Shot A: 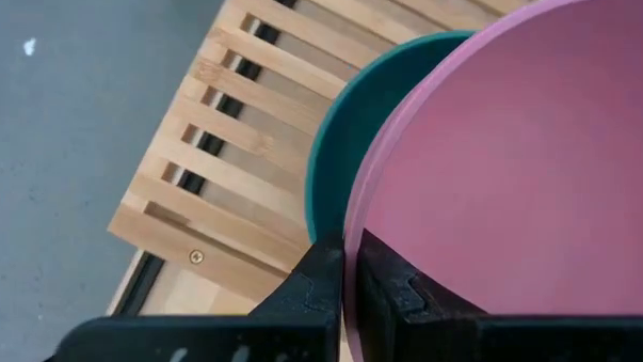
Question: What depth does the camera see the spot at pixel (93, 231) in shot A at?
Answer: 111.2 cm.

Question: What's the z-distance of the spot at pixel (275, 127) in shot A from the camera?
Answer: 22.6 cm.

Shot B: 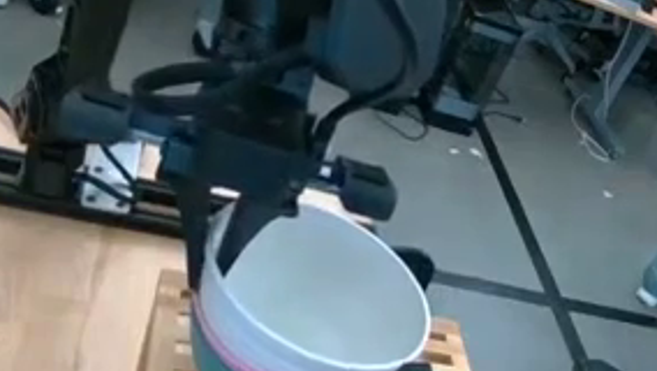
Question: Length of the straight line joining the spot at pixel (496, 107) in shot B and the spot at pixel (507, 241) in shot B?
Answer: 119.0 cm.

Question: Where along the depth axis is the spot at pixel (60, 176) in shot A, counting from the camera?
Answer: 110.0 cm.

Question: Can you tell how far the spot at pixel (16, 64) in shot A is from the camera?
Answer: 110.2 cm.

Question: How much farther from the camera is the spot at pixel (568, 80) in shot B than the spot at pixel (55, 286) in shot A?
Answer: 338.2 cm.

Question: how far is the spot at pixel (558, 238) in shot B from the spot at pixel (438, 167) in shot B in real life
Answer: 57.1 cm.

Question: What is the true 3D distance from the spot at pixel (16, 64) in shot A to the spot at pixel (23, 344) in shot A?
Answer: 89.8 cm.

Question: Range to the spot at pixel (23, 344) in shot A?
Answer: 108.2 cm.

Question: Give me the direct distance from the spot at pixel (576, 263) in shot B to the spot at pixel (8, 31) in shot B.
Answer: 224.2 cm.

